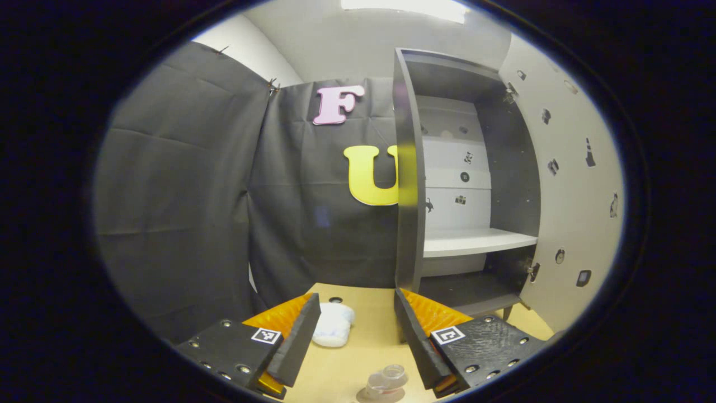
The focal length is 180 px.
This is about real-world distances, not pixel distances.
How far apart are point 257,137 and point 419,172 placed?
3.237 ft

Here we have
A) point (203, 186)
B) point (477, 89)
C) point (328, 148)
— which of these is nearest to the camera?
point (477, 89)

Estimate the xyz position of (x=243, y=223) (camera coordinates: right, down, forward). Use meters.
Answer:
(-0.595, 0.113, 0.801)

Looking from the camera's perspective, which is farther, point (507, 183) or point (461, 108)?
point (461, 108)

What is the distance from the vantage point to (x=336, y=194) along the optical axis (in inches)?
33.75

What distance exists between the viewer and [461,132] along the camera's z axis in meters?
0.611

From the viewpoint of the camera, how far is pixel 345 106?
0.891m

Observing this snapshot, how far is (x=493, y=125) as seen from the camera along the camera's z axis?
49.1 centimetres

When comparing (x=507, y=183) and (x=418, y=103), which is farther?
(x=418, y=103)

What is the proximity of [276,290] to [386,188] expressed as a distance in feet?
3.118

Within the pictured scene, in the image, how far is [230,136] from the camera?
0.695m

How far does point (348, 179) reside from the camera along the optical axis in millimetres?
849

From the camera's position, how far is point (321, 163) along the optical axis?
87.7 centimetres

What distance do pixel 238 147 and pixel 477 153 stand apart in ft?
3.809

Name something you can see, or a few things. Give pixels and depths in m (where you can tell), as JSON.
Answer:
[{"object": "coaster", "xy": [362, 397]}, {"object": "wooden table", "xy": [363, 314], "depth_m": 0.549}, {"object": "cabinet door", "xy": [565, 184]}, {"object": "bottle", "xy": [386, 381]}, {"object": "white shelf", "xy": [475, 242], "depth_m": 0.379}]

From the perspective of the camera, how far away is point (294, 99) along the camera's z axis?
3.007 ft

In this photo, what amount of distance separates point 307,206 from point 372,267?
47.1cm

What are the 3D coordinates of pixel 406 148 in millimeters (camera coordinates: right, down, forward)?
(127, -165, 426)
